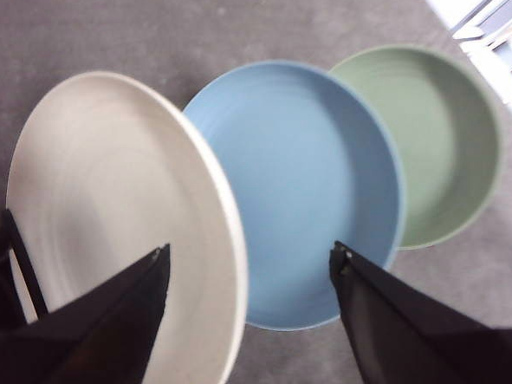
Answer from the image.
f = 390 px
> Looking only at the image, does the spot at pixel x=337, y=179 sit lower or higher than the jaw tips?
higher
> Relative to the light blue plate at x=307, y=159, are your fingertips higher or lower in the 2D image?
lower
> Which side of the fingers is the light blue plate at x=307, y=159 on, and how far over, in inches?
1.7 inches to the right
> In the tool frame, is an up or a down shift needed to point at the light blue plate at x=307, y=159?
down
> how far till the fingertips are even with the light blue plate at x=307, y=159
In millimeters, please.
170 millimeters
